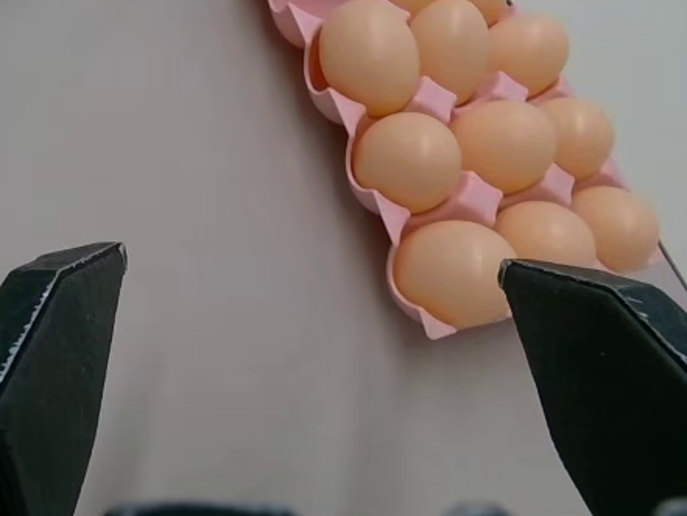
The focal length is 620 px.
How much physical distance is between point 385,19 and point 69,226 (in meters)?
0.143

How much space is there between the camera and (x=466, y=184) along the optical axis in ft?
0.805

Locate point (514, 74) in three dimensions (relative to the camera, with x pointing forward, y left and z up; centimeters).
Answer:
(28.9, -7.8, 8.5)

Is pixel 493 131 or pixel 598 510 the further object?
pixel 493 131

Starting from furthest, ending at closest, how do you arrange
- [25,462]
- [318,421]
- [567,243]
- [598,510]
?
1. [567,243]
2. [318,421]
3. [598,510]
4. [25,462]

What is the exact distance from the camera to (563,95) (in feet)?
0.997

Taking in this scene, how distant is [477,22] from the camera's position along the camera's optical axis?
268 millimetres

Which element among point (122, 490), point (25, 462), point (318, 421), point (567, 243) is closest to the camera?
point (25, 462)

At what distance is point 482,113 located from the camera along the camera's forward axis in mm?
258

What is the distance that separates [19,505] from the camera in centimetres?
5.9

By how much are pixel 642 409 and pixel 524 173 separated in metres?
0.193

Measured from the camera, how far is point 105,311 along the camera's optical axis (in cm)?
9.0

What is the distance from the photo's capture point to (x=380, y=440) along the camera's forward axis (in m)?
0.209

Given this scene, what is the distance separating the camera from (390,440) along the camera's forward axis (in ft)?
0.692

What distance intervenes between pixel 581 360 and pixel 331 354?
139mm

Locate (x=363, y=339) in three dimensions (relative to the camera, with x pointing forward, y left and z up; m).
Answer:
(0.228, -0.007, -0.029)

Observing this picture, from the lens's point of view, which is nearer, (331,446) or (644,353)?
(644,353)

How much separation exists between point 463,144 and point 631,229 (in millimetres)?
79

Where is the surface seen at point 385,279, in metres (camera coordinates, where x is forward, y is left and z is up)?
(0.247, -0.016, -0.008)

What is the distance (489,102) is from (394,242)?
0.279 feet

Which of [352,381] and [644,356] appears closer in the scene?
[644,356]

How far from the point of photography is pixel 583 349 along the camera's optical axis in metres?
0.084
